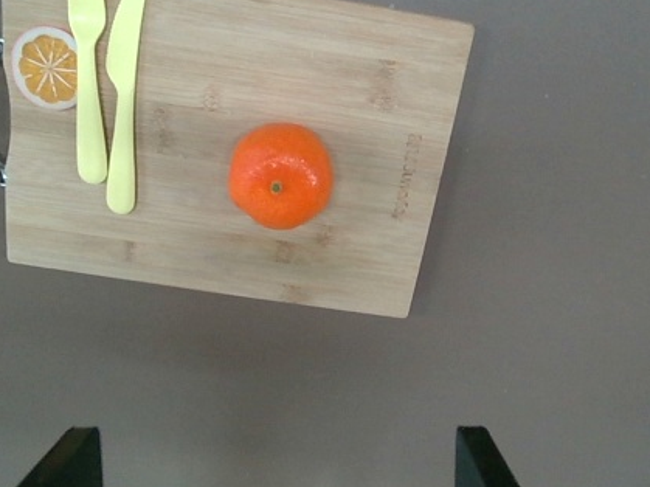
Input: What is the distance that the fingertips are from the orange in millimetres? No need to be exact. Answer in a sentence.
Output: The distance separating the orange from the fingertips is 253 millimetres.
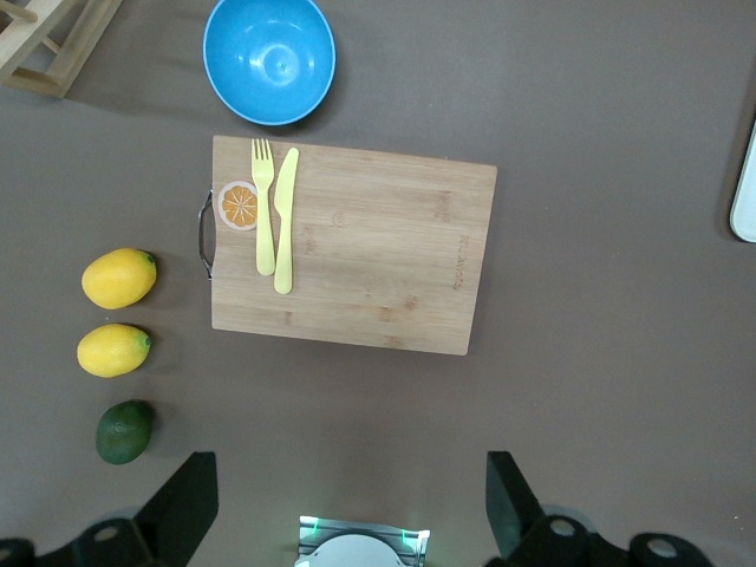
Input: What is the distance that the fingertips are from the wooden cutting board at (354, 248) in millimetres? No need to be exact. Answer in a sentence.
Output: The distance separating the wooden cutting board from the fingertips is 405 millimetres.
